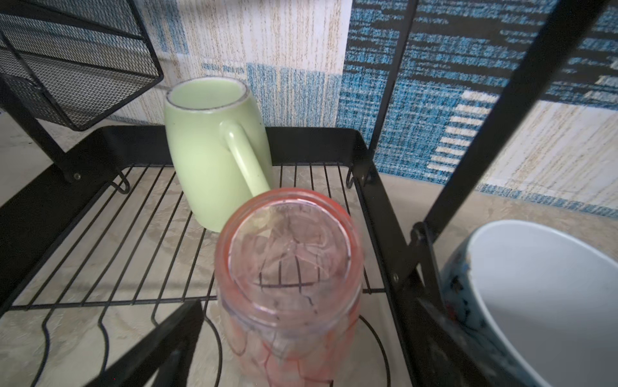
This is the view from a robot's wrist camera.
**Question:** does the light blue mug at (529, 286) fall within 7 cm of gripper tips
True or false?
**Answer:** False

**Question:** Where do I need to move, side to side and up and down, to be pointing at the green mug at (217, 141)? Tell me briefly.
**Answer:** About 6.0 cm left and 5.1 cm up.

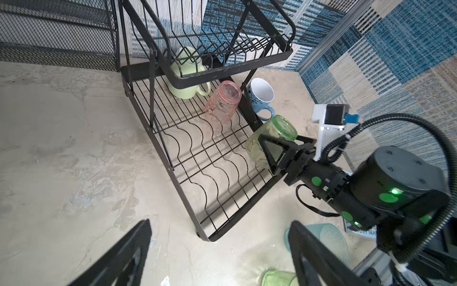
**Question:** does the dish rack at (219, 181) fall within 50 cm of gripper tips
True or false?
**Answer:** True

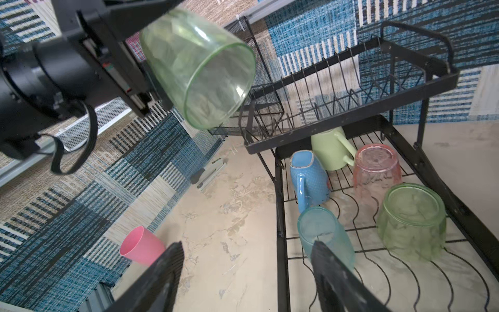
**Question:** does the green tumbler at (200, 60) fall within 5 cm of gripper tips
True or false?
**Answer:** False

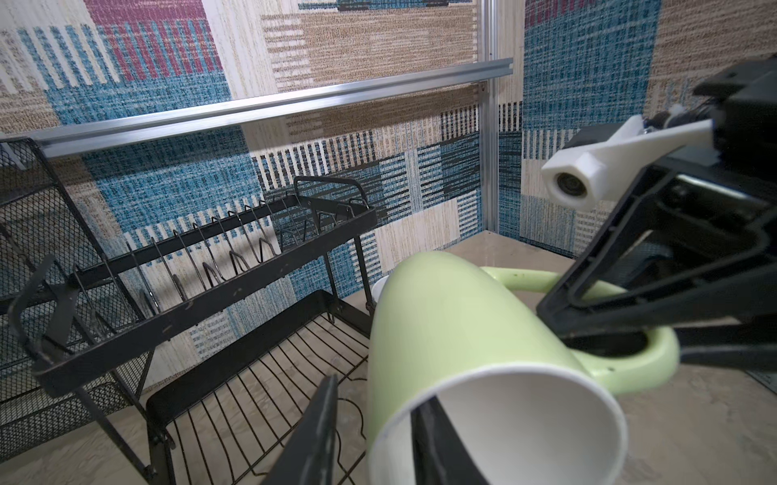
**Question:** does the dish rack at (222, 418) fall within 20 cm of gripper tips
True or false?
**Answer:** False

